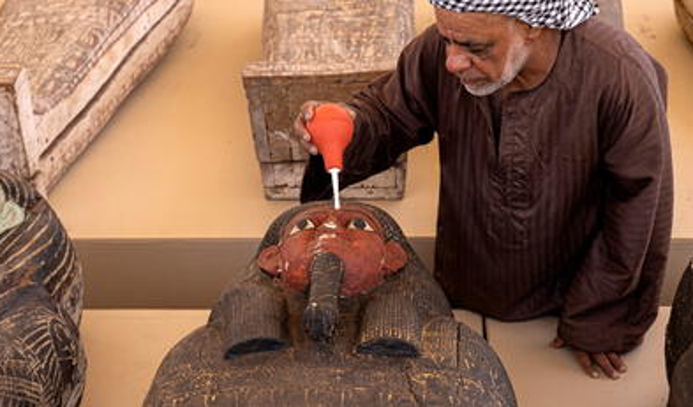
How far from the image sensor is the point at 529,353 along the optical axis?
2528 millimetres

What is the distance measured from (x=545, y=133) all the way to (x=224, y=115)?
180cm

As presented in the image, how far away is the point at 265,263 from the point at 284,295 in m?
0.12

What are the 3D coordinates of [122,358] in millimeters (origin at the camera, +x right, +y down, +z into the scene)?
(-592, 411, 2613)

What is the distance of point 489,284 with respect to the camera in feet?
8.37

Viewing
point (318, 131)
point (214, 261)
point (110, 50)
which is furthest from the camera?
point (110, 50)

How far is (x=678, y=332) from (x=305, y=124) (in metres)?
0.96

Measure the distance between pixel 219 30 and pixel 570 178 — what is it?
2525mm

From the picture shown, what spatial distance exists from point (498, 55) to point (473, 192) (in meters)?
0.45

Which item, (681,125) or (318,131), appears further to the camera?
(681,125)

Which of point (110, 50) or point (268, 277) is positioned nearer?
point (268, 277)

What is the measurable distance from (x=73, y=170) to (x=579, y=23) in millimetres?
1947

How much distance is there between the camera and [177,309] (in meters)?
3.06

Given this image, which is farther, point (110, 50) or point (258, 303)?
point (110, 50)

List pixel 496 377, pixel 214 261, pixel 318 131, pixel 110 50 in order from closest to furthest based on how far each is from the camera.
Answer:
pixel 496 377 → pixel 318 131 → pixel 214 261 → pixel 110 50

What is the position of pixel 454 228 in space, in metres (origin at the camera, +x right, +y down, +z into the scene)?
(0.28, 0.06, 2.54)

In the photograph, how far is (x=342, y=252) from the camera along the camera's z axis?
208cm

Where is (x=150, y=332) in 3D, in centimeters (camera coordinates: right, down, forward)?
(-54, 35, 271)

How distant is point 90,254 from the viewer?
3065mm

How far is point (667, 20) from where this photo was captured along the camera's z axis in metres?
4.29

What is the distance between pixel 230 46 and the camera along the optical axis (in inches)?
169

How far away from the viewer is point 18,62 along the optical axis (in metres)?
3.40

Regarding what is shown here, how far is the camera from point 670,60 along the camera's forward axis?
396cm
